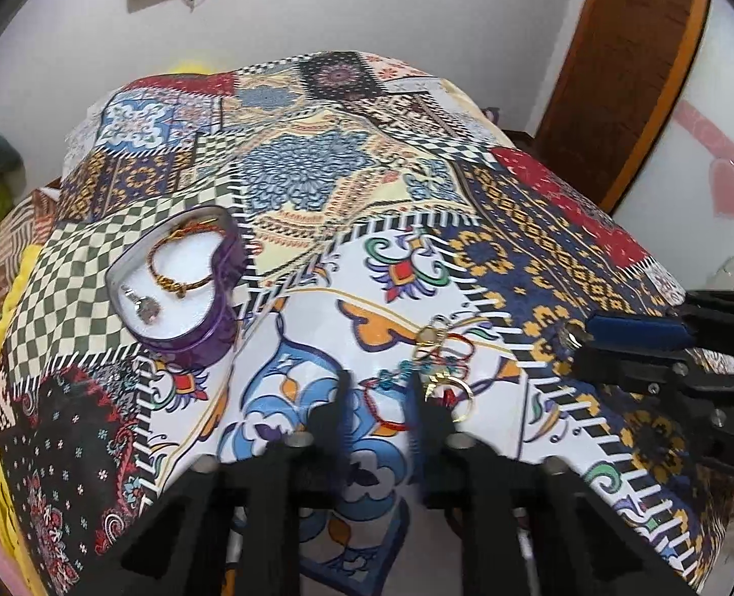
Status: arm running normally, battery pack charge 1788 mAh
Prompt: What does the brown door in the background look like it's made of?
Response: Wood

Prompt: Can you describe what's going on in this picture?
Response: A black gripper reaches over a bed or similar surface covered with a colorful patchwork-print cloth. An open purple heart-shaped box holding a few pieces of jewelry sits on the left, and a small tangle of jewelry lies on the cloth near the gripper. Pale walls and a brown door are visible in the background.

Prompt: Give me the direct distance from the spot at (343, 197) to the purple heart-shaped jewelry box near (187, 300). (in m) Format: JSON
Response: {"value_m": 0.126}

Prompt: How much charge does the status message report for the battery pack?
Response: The status message reports a battery pack charge of 1788 mAh.

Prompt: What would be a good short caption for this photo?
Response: Gripper above jewelry on a patchwork-print cloth

